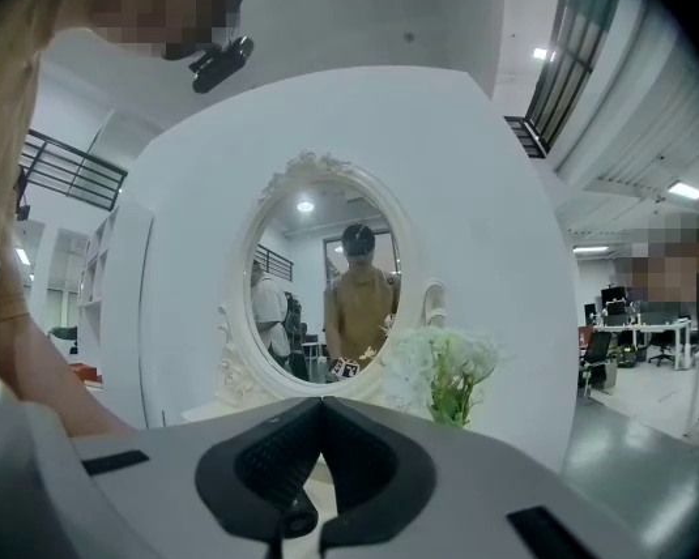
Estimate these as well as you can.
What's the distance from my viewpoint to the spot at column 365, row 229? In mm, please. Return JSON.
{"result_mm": 502}
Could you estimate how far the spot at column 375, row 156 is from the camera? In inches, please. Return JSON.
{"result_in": 20.3}
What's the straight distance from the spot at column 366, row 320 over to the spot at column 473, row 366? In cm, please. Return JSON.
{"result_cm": 31.9}
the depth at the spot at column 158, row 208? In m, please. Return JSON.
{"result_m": 0.967}
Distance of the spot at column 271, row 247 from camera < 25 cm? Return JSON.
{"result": false}
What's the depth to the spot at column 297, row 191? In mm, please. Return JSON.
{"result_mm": 577}
